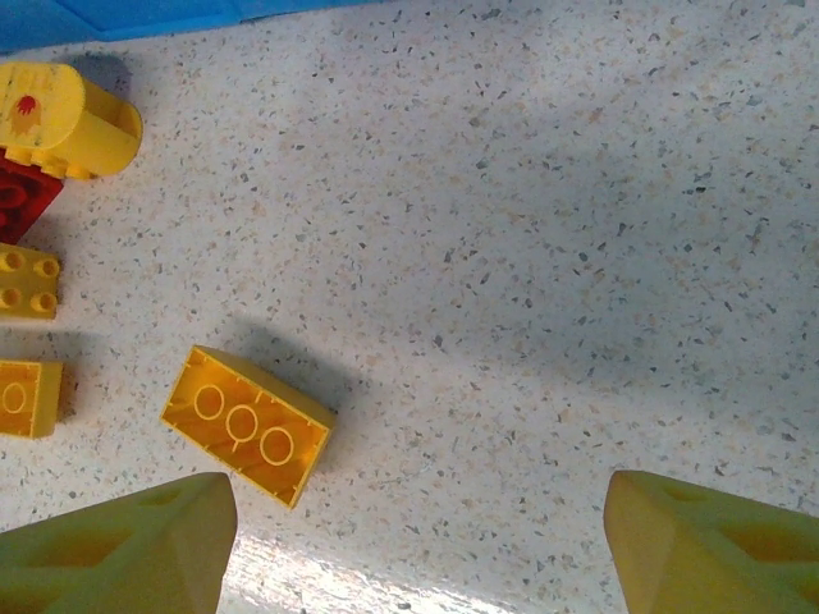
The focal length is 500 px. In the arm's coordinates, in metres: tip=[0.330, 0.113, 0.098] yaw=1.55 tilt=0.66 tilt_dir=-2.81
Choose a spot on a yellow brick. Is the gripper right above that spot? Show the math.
Yellow brick: pixel (30, 271)
Going straight down, the gripper lands at: (482, 446)
Gap right in the picture ≈ -0.202 m
Gap up in the picture ≈ 0.074 m
Picture right, in the arm's axes = (cos(yaw), sin(yaw)) = (cos(1.55), sin(1.55)) = (0.021, 1.000)
Picture up, in the arm's axes = (-sin(yaw), cos(yaw)) = (-1.000, 0.021)
Move = gap right * picture right + gap up * picture up = -0.202 * (0.021, 1.000) + 0.074 * (-1.000, 0.021) = (-0.078, -0.200) m
New position = tip + move = (0.330, 0.113) + (-0.078, -0.200) = (0.252, -0.087) m
Distance to move = sqrt((-0.078)^2 + (-0.200)^2) = 0.215 m
Lined up (within 0.02 m)? 0.215 >= 0.02, so no
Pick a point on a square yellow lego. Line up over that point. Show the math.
Square yellow lego: pixel (265, 429)
Going straight down, the gripper lands at: (482, 446)
Gap right in the picture ≈ -0.076 m
Gap up in the picture ≈ 0.006 m
Picture right, in the arm's axes = (cos(yaw), sin(yaw)) = (cos(1.55), sin(1.55)) = (0.021, 1.000)
Picture up, in the arm's axes = (-sin(yaw), cos(yaw)) = (-1.000, 0.021)
Move = gap right * picture right + gap up * picture up = -0.076 * (0.021, 1.000) + 0.006 * (-1.000, 0.021) = (-0.008, -0.076) m
New position = tip + move = (0.330, 0.113) + (-0.008, -0.076) = (0.322, 0.037) m
Distance to move = sqrt((-0.008)^2 + (-0.076)^2) = 0.076 m
Lined up before the move (within 0.02 m)? 0.076 >= 0.02, so no
